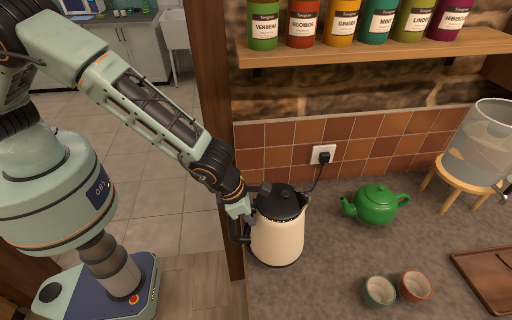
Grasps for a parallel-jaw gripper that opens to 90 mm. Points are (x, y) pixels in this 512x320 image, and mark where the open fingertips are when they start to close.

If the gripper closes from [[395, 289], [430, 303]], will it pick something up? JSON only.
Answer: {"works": true}

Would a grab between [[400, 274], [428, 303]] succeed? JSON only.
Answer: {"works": true}

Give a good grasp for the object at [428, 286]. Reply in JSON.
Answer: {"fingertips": [[397, 274], [429, 304]]}

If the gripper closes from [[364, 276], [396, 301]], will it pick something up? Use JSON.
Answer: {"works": true}

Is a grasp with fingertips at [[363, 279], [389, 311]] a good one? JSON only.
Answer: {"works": true}

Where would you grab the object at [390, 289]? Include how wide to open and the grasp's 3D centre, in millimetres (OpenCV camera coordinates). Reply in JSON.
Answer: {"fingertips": [[360, 283], [390, 311]], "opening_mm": 90, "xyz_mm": [317, 365, 674]}

